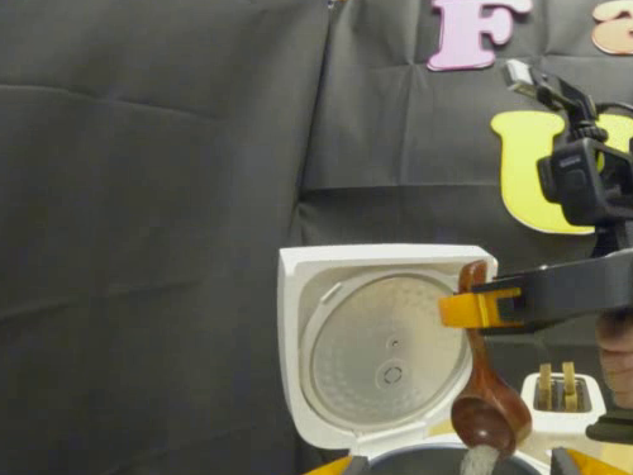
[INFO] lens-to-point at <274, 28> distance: 99.6 centimetres
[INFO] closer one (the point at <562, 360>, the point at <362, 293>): The point at <362, 293>
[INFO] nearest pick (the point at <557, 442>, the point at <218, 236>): The point at <557, 442>
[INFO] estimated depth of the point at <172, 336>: 80.4 centimetres
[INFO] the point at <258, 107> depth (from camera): 97.9 centimetres
